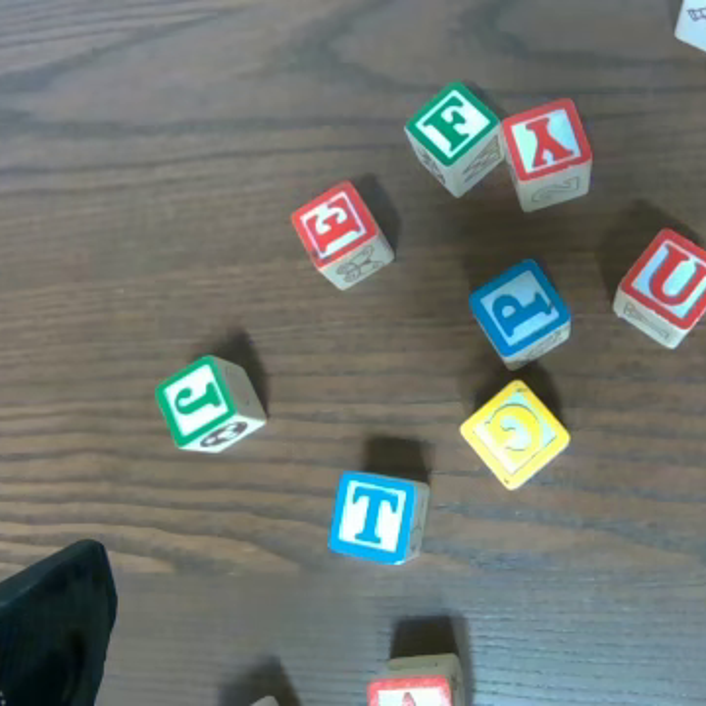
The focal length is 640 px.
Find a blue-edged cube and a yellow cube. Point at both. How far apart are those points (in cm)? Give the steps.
Blue-edged cube: at (520, 312), depth ≈ 24.3 cm
Yellow cube: at (516, 434), depth ≈ 23.4 cm
Difference across the image ≈ 4.5 cm
Depth difference = 24.3 - 23.4 = 0.9 cm
Straight-line distance = sqrt(difference across the image^2 + depth difference^2) = sqrt(4.5^2 + 0.9^2) = 4.6 cm
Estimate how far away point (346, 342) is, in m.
0.29
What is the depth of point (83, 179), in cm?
34.0
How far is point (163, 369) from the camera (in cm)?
30.6
